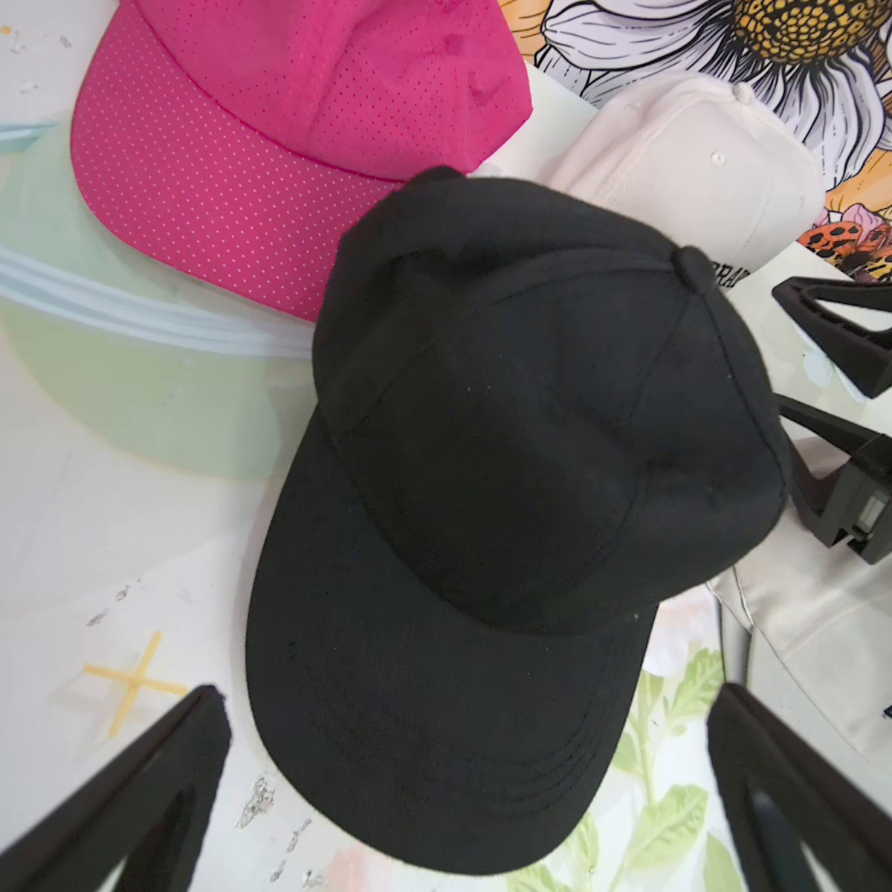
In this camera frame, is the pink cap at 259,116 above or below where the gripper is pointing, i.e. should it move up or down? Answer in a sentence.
Go up.
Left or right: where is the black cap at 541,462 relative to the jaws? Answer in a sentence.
For the black cap at 541,462, it's right.
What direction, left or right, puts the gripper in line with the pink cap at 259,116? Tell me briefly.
Going by the photo, left.
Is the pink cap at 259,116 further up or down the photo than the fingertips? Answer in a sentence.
The pink cap at 259,116 is further up in the photo.
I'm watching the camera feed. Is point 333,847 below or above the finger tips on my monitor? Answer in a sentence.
In the photo, point 333,847 is below the finger tips.
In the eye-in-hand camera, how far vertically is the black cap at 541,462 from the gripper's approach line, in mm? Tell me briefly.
Roughly 17 millimetres up.
